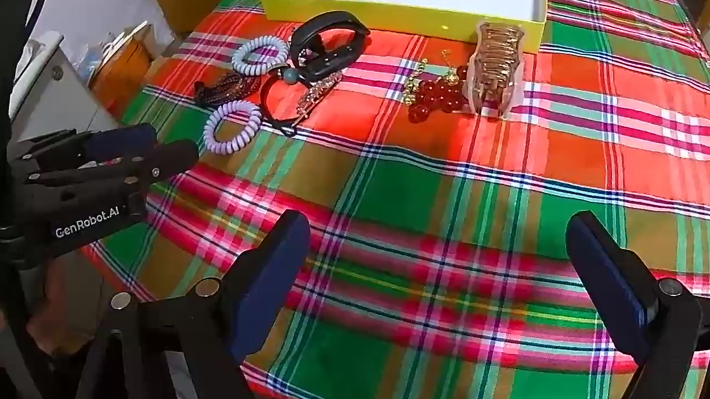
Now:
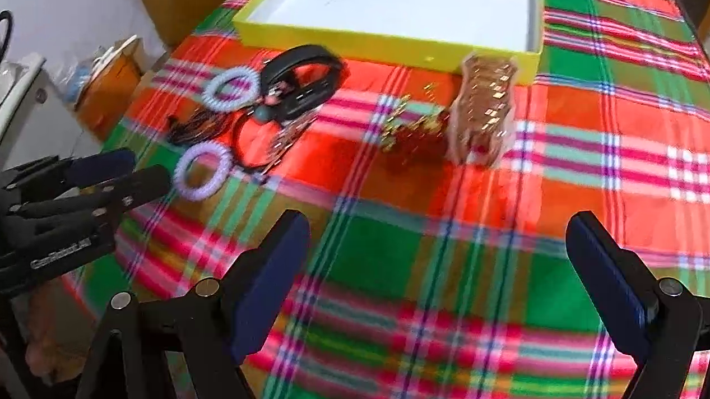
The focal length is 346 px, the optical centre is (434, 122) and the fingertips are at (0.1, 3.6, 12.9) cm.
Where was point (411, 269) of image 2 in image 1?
[432, 206]
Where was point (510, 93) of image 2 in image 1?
[519, 53]
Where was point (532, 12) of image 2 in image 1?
out of view
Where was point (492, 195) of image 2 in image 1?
[504, 143]
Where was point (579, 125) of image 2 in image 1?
[580, 87]
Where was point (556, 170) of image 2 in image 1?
[560, 124]
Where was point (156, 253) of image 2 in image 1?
[182, 206]
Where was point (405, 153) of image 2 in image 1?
[426, 105]
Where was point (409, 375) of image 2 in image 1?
[432, 304]
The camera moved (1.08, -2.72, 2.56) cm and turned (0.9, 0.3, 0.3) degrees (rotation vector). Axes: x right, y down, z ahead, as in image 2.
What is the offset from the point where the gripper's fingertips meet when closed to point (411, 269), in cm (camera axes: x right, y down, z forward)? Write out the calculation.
Same point in image 1: (432, 206)
Lens distortion: too large to triangulate
Depth ≈ 17.7 cm
Right of the camera ≈ -1.3 cm
Down from the camera ≈ 8.1 cm
Offset = (right, down, depth) − fingertips = (-1.3, 8.1, 17.7) − (0.1, 3.6, 12.9) = (-1.4, 4.5, 4.8) cm
Between the fingers? no
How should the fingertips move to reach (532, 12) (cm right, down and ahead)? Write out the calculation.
Same point in image 1: out of view, so can't triangulate
Depth ≈ 32.0 cm
Right of the camera ≈ 9.6 cm
Down from the camera ≈ -10.8 cm
Offset = (right, down, depth) − fingertips = (9.6, -10.8, 32.0) − (0.1, 3.6, 12.9) = (9.5, -14.4, 19.1) cm
Between the fingers? no
